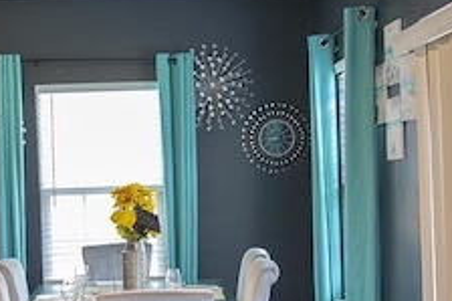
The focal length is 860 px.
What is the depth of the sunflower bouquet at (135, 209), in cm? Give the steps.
Opposite edges: (134, 182), (134, 242)
Physical size ≈ 29.5 cm
Apparent size = 242 − 182 = 60 px
Distance = focal length × physical size ÷ apparent size = 860 × 29.5 ÷ 60 = 422.8 cm
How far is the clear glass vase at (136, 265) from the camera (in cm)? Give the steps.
Opposite edges: (136, 241), (136, 289)
Physical size ≈ 24.2 cm
Apparent size = 289 − 241 = 48 px
Distance = focal length × physical size ÷ apparent size = 860 × 24.2 ÷ 48 = 433.6 cm
